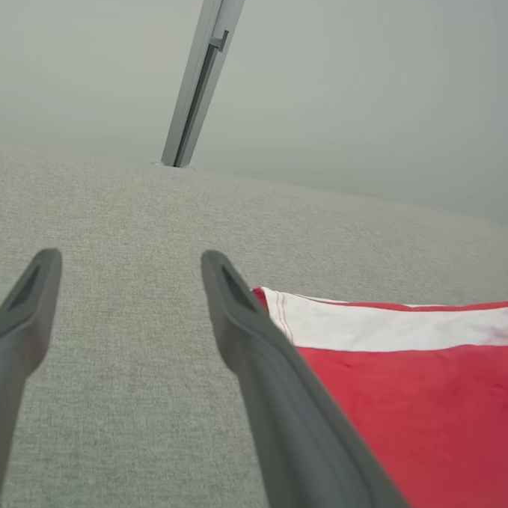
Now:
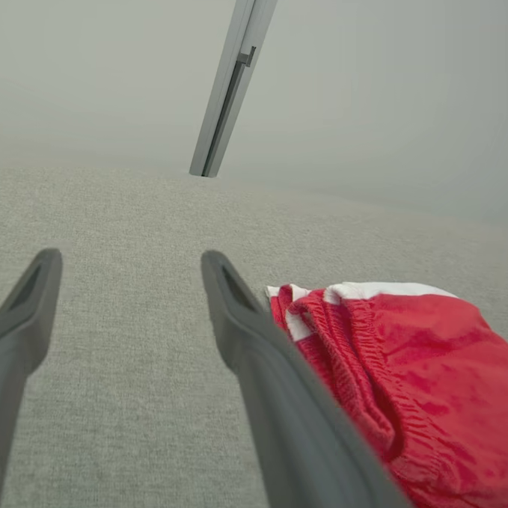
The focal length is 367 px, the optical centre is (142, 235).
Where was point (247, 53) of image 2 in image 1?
[219, 37]
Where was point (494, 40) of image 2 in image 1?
[464, 28]
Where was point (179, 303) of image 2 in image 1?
[143, 309]
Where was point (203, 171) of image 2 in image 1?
[176, 159]
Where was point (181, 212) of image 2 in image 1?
[149, 207]
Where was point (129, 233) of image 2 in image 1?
[93, 231]
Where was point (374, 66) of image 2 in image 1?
[346, 53]
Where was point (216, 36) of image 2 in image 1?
[188, 18]
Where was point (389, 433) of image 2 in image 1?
hidden
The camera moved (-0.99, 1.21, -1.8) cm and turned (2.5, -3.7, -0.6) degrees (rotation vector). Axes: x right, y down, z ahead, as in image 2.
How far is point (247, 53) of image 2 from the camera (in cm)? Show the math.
Same point in image 1: (219, 37)
Lens distortion: small
Without the rotation = (219, 37) rotated by (-2.5, 3.7, 0.6) degrees = (244, 55)
Shift in x = 244 - 247 = -3 px, too small to triangulate
Depth by eye ≈ 66.7 cm
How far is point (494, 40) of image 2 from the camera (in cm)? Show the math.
Same point in image 1: (464, 28)
Lens distortion: too large to triangulate
Depth by eye ≈ 63.7 cm
